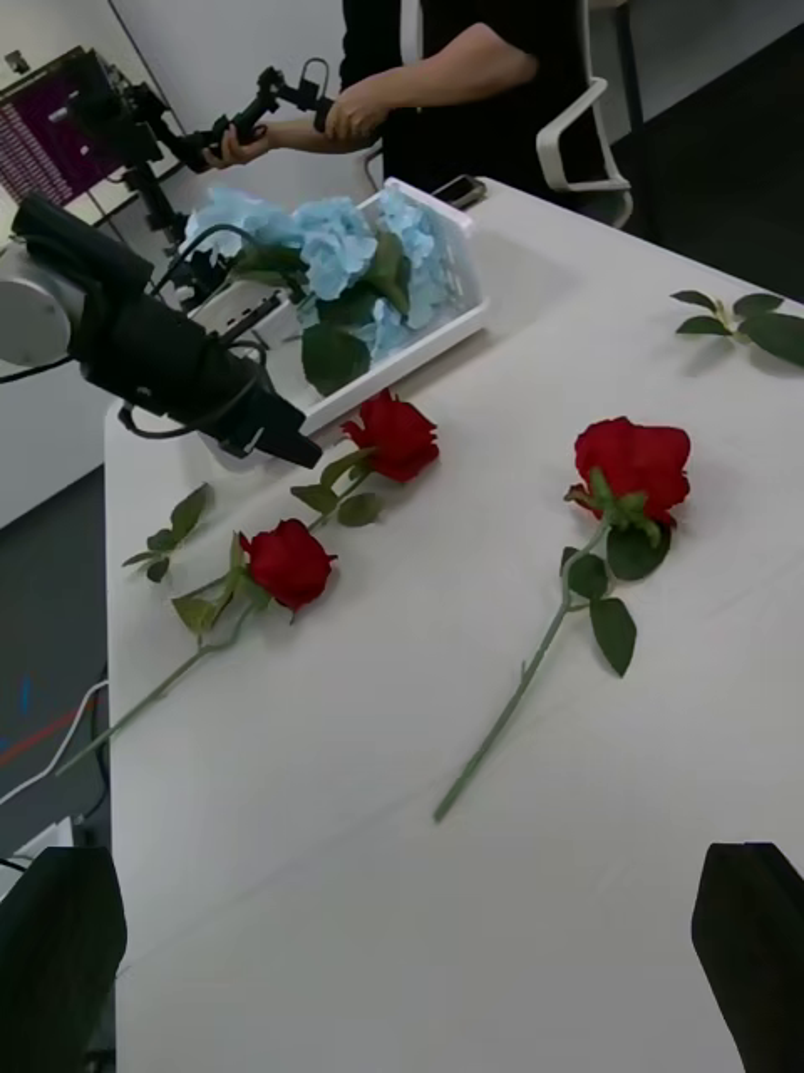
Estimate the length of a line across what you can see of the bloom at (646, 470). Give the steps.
Actual size ≈ 7.5 cm
Endpoints: (577, 460), (685, 477)
Size in pixels = √((685 - 577)² + (477 - 460)²) = 109 px
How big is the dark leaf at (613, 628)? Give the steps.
Actual size ≈ 4.5 cm
Endpoints: (600, 601), (630, 661)
Size in pixels = √((630 - 600)² + (661 - 601)²) = 67 px
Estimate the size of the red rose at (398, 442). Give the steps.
Actual size ≈ 8.4 cm
Endpoints: (362, 406), (425, 469)
Size in pixels = √((425 - 362)² + (469 - 406)²) = 89 px
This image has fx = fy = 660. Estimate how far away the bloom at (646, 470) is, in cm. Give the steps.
Depth = focal length · actual size / size in pixels = 660 · 7.5 / 109 = 45.4 cm
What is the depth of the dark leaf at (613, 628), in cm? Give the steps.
Depth = focal length · actual size / size in pixels = 660 · 4.5 / 67 = 44.3 cm
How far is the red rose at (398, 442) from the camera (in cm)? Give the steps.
Depth = focal length · actual size / size in pixels = 660 · 8.4 / 89 = 62.3 cm
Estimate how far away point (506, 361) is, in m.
0.70
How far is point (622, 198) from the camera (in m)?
1.49
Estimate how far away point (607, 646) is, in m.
0.43
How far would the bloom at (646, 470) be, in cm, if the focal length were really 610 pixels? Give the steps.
Depth = focal length · actual size / size in pixels = 610 · 7.5 / 109 = 42.0 cm
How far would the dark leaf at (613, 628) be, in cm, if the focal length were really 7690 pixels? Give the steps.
Depth = focal length · actual size / size in pixels = 7690 · 4.5 / 67 = 516.5 cm
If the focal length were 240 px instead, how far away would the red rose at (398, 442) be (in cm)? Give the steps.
Depth = focal length · actual size / size in pixels = 240 · 8.4 / 89 = 22.7 cm
